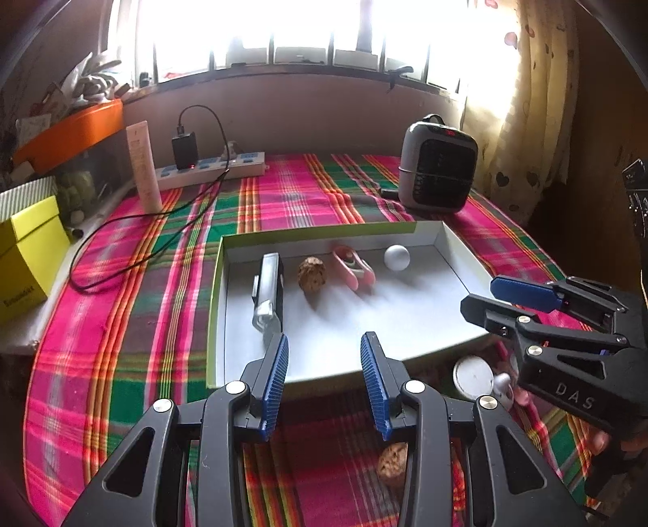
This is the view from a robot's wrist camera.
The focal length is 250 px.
Of the statements the power strip @ (246, 165) is nearer or the walnut @ (311, 275) is nearer, regarding closeness to the lens, which one is an error?
the power strip is nearer
Using a heat-style depth colormap where near is light and far is dark, would the walnut @ (311, 275) or the power strip @ (246, 165) be the darker patch? Answer the power strip @ (246, 165) or the walnut @ (311, 275).
the power strip
